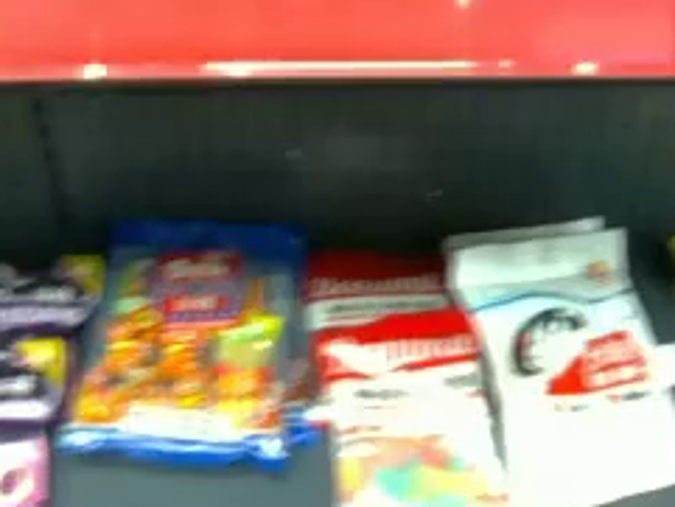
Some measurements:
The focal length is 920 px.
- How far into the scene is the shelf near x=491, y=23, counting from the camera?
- 35.0 centimetres
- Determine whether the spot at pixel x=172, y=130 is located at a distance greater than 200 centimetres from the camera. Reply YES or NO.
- NO
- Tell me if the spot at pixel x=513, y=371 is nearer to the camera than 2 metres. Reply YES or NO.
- YES
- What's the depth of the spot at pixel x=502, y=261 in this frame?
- 73.5 centimetres
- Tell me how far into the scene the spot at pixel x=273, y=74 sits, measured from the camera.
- 35.0 centimetres
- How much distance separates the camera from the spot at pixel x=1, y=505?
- 60.2 centimetres
